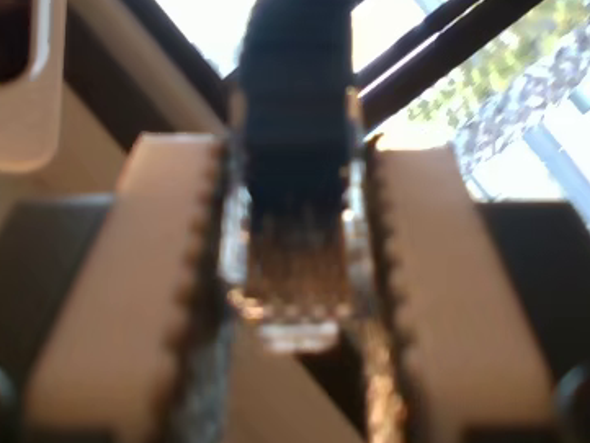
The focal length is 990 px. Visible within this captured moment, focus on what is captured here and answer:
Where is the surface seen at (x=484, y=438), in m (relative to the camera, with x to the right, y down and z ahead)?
(0.014, 0.016, 0.074)

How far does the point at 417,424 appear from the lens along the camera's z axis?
0.078m

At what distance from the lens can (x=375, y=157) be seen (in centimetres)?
11.6

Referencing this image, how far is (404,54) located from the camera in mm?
2527

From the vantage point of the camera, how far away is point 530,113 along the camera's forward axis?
3474mm

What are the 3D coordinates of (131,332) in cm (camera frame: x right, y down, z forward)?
(-1.4, 0.9, 8.4)

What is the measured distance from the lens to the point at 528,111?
11.392 feet

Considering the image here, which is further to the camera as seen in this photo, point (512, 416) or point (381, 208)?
point (381, 208)

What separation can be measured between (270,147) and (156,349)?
0.036 m

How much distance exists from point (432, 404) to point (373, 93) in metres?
2.507

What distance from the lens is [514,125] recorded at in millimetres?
3498

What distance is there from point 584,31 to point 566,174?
20.66 inches

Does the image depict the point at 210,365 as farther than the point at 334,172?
No

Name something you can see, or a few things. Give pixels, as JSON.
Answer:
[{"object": "plug", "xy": [291, 277]}]

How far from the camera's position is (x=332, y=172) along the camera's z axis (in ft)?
0.371

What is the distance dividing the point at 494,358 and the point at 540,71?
3456 mm

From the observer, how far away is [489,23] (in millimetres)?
2419
